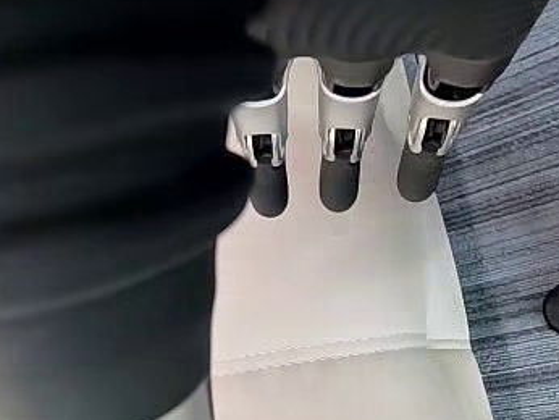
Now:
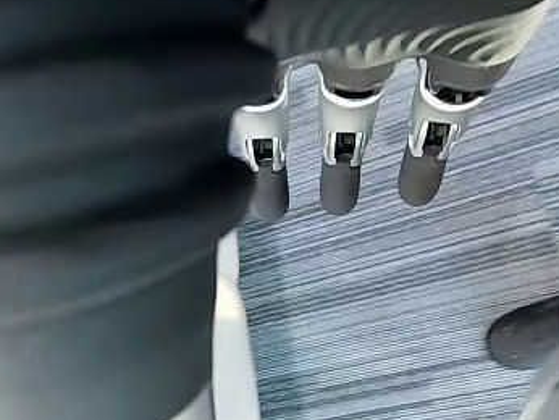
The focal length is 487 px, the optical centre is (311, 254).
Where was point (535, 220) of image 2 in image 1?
out of view
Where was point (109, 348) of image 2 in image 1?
on the gripper
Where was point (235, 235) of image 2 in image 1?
hidden
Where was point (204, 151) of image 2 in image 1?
on the gripper
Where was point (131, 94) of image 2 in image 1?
on the gripper
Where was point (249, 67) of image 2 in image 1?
on the gripper
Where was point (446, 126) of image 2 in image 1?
on the gripper
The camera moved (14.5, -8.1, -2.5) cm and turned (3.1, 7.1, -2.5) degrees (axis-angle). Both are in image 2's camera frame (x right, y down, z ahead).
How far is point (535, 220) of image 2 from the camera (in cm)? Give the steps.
In image 1: out of view, so can't triangulate
Estimated depth: about 56.7 cm
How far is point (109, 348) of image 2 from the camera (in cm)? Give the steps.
In image 1: it moves with the camera, so can't triangulate
Estimated depth: about 5.9 cm
